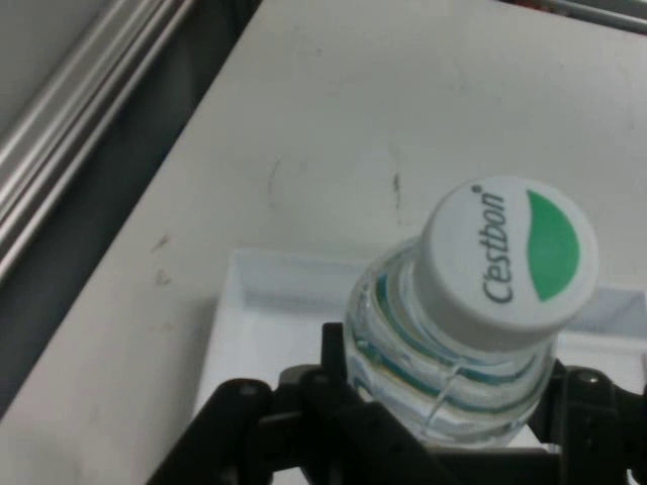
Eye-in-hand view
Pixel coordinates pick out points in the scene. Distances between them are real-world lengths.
Q1. I want to know how far the point at (265, 223) is from the point at (178, 321).
A1. 11.4 cm.

Q2. what is distance of the point at (265, 223) to the camera
A2. 54.7 cm.

Q3. Could you figure out which of the point at (348, 71) and the point at (192, 320) is farther away?
A3. The point at (348, 71).

Q4. How far do you reckon the point at (58, 421) is from the point at (192, 320)?
A4. 12.3 cm.

Q5. how much farther is the point at (621, 122) compared to the point at (178, 321)
A5. 9.6 cm.

Q6. Give me the range from the camera to the point at (121, 351).
A6. 49.2 cm.

Q7. Could you tell me how far apart the point at (121, 351) and the point at (621, 122) really are?
A7. 50.5 cm.

Q8. depth of the point at (58, 421)
A8. 46.6 cm.

